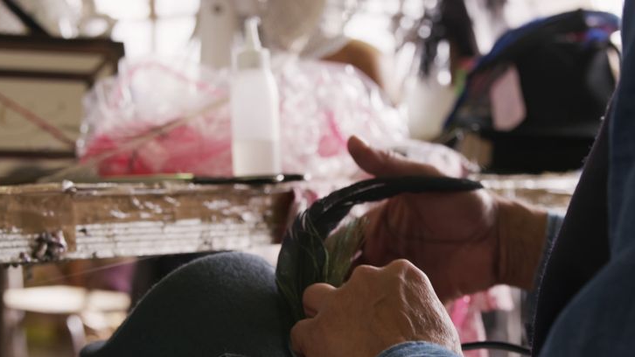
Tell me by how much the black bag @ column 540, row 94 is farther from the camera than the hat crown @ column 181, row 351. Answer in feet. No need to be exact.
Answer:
Roughly 3 feet
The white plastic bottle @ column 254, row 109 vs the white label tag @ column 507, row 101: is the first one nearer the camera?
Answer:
Yes
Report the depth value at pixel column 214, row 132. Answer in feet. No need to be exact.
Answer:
Roughly 5 feet
